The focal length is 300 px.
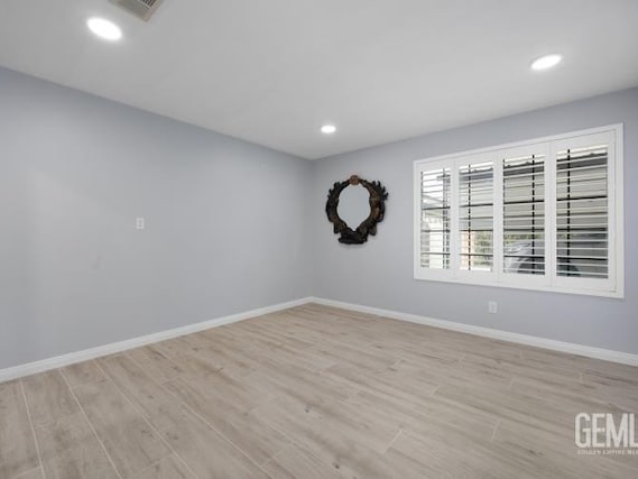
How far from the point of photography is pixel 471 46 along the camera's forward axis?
2.29m

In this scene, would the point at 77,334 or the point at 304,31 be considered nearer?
the point at 304,31

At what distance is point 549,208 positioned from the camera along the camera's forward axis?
10.9ft

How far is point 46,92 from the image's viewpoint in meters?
2.58

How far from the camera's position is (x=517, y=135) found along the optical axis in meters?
3.54

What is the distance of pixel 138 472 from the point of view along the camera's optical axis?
4.87ft

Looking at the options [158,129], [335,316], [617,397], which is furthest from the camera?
[335,316]

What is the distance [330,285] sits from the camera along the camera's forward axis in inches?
207

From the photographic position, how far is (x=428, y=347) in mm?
3331

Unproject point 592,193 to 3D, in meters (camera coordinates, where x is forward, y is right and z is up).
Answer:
(3.14, 2.72, 0.46)

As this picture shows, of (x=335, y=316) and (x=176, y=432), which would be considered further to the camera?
(x=335, y=316)

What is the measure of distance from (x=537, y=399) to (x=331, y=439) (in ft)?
5.32

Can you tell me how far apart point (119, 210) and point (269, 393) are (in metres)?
2.39

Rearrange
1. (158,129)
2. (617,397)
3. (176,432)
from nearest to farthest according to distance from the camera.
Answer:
(176,432) < (617,397) < (158,129)

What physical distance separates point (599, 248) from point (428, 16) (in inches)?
110

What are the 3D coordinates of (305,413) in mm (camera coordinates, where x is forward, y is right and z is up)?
(2048, -100, -1193)

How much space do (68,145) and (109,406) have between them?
7.71 ft

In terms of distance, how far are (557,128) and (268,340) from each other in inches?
154

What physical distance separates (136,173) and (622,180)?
4.88 metres

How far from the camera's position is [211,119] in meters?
3.54

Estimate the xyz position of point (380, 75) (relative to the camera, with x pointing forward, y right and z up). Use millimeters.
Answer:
(2660, 532, 1439)

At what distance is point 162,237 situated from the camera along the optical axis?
3.38m

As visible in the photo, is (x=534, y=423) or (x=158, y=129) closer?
(x=534, y=423)
